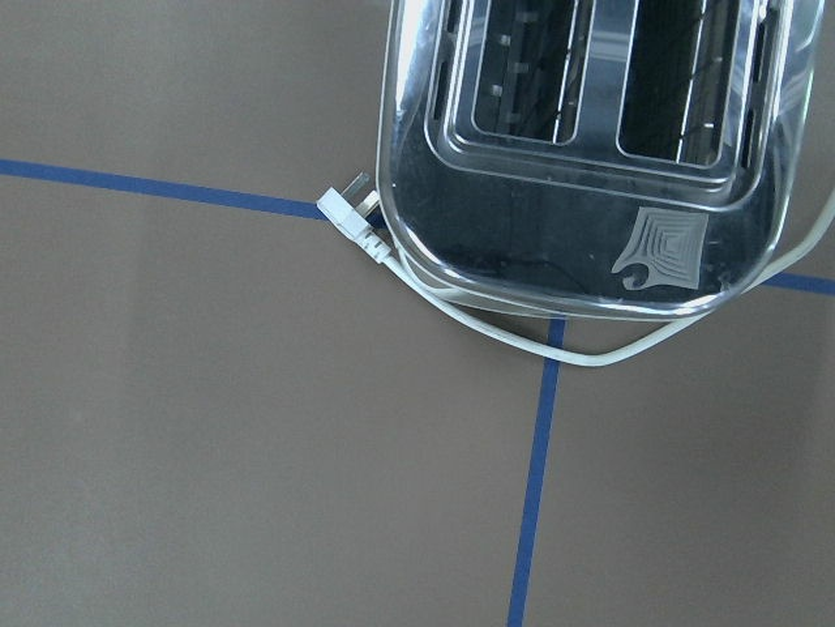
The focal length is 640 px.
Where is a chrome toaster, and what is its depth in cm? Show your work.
Pixel: (587, 145)
Edges: (379, 160), (796, 160)
Span in the image = 796 - 379 = 417 px
Physical span ≈ 14.7 cm
Depth = focal length · physical span / span in the image = 640 · 14.7 / 417 = 22.6 cm
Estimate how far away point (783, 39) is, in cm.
22.3
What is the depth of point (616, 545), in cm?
40.6
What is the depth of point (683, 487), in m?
0.408
